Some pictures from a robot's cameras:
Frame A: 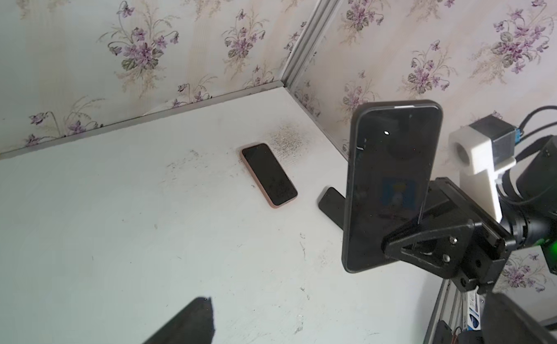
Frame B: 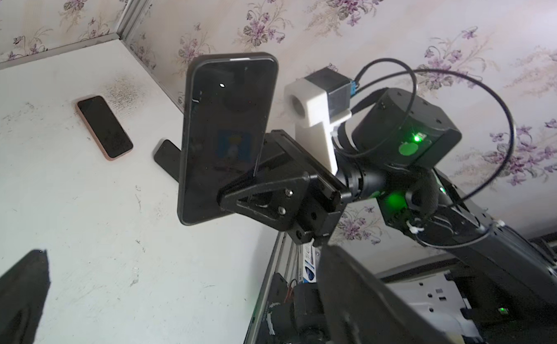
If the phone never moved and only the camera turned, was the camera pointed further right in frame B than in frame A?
Yes

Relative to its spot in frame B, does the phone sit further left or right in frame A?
Right

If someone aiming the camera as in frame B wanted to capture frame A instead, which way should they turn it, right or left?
Left

